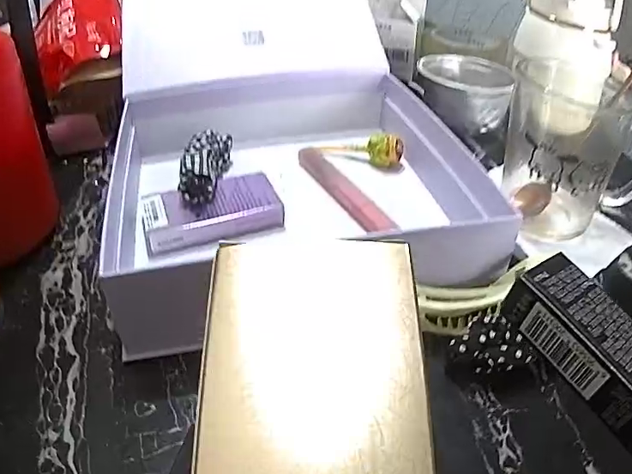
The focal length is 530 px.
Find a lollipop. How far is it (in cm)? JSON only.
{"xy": [386, 148], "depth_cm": 38.4}
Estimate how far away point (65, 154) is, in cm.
43.8
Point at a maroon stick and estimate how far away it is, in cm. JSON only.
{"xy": [346, 199], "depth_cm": 35.5}
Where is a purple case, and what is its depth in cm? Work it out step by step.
Pixel: (212, 224)
Endpoints: (143, 227), (279, 196)
Size in pixels = sqrt((279 - 143)^2 + (227 - 196)^2) = 139 px
Actual size ≈ 9.1 cm
Depth = focal length * actual size / size in pixels = 530 * 9.1 / 139 = 34.7 cm
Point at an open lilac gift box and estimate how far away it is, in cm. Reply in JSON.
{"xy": [237, 30], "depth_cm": 40.4}
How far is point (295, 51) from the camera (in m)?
0.406
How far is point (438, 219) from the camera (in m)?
0.353
